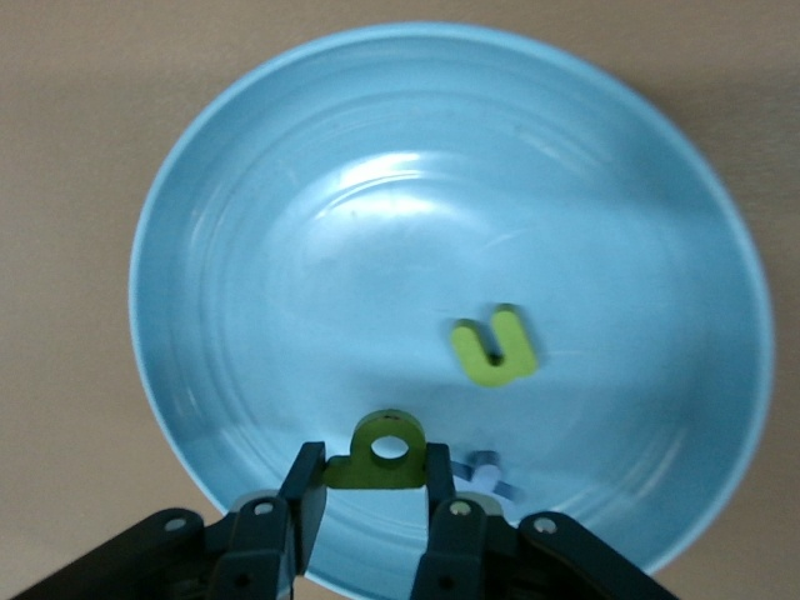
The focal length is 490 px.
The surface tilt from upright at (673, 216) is 39°.
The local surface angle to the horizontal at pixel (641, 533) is 60°.
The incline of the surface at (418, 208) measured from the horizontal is 0°.
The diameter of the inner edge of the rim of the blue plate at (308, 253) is 18.4 cm.
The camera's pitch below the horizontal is 67°.
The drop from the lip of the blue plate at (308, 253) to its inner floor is 2.4 cm.
